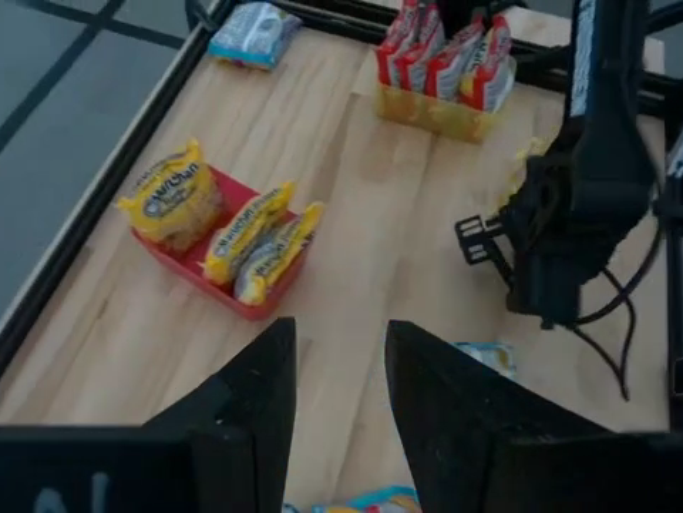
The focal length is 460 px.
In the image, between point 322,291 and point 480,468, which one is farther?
point 322,291

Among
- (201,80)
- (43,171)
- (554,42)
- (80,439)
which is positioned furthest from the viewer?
(43,171)

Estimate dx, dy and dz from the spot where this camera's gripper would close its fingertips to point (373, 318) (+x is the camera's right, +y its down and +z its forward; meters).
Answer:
(0.036, 0.054, 0.445)

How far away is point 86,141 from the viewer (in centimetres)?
158.7

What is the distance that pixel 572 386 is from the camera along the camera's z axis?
54.9cm

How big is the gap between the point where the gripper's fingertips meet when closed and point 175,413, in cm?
5.5

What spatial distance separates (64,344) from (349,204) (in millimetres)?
385

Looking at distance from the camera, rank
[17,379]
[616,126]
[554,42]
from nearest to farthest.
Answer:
[616,126], [17,379], [554,42]

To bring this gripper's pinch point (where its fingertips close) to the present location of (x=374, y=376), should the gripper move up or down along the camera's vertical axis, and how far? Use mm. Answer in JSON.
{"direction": "down", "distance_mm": 116}

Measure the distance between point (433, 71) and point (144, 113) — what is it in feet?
1.318

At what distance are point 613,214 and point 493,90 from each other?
1.029ft

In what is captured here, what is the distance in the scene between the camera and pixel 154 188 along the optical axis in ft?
1.554

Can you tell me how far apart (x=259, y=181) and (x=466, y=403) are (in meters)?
0.582

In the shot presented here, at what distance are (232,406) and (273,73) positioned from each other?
28.62 inches

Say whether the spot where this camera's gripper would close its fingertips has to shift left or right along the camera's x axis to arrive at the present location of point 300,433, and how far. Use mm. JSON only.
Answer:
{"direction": "left", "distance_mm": 45}

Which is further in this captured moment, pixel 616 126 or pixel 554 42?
pixel 554 42

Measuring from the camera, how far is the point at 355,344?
0.538 metres

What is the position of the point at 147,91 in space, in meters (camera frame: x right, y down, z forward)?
(-0.748, -0.632, 1.714)

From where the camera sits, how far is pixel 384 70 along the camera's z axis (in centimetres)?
62.6

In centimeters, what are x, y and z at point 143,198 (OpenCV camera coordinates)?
(-20.9, -6.1, 46.8)

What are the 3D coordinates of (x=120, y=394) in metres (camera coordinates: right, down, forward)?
(-0.240, 0.149, 0.477)

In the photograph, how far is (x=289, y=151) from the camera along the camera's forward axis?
65.0cm

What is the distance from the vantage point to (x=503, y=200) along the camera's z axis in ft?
2.147

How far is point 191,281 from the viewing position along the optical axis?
533mm

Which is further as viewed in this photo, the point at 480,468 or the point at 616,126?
the point at 616,126

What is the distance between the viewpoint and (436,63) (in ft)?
2.027

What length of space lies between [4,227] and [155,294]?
125.2 centimetres
